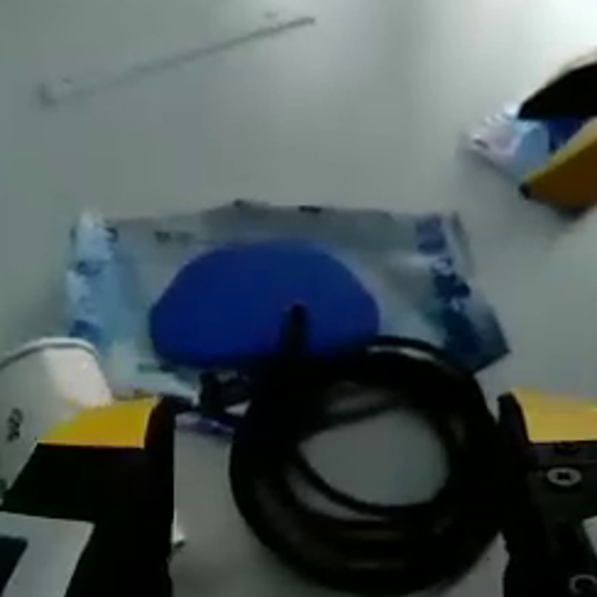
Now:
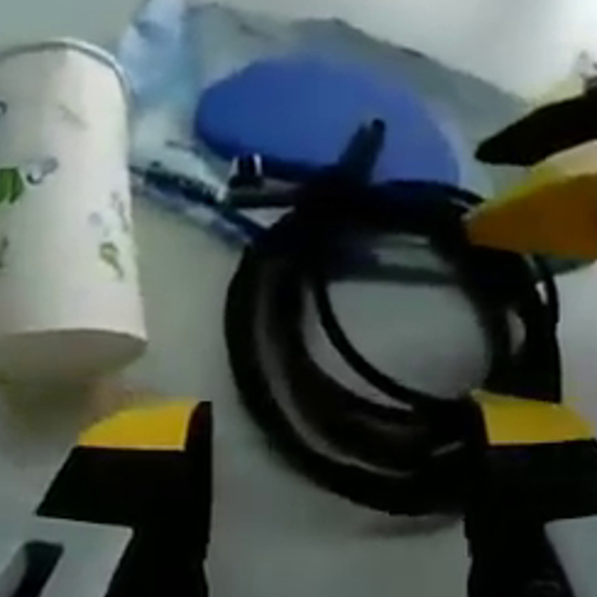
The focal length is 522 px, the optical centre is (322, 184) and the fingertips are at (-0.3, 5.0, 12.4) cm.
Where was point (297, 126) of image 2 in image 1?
[236, 320]
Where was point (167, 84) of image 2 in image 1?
[118, 312]
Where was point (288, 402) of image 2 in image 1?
[299, 541]
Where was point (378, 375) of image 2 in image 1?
[362, 504]
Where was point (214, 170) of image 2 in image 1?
[183, 379]
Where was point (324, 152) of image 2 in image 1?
[264, 342]
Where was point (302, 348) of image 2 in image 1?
[299, 501]
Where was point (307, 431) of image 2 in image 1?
[316, 555]
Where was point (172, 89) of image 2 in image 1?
[124, 316]
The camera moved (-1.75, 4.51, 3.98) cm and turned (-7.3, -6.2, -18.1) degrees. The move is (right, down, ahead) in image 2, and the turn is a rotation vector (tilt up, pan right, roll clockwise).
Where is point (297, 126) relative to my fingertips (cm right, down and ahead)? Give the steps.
Same point in image 1: (236, 320)
Lens distortion: small
Without the rotation = (236, 320) rotated by (7.3, 6.2, 18.1) degrees = (267, 227)
Disparity in y = 227 - 126 = 101 px
Pixels from centre = 227 - 184 = 43 px
Depth = (focal length × move down - pixels from centre × move ahead) / disparity = (522 × 4.51 - 43 × 3.98) / 101 = (2354.22 - 171.14) / 101 = 2183.08 / 101 = 21.6 cm
Right of the camera = (x - centre x) × depth / focal length = (297 - 322) × 21.6 / 522 = -1.0 cm
Down from the camera = (y - centre y) × depth / focal length = (126 - 184) × 21.6 / 522 = -2.4 cm
Offset = (right, down, depth) - fingertips = (-1.0, -2.4, 21.6) - (-0.3, 5.0, 12.4) = (-0.7, -7.4, 9.2) cm
Between the fingers? no
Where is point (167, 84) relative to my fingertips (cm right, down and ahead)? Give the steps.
Same point in image 1: (118, 312)
Lens distortion: too large to triangulate
Depth ≈ 21.5 cm
Right of the camera ≈ -6.7 cm
Down from the camera ≈ -4.3 cm
Offset = (right, down, depth) - fingertips = (-6.7, -4.3, 21.5) - (-0.3, 5.0, 12.4) = (-6.4, -9.3, 9.1) cm
Between the fingers? no
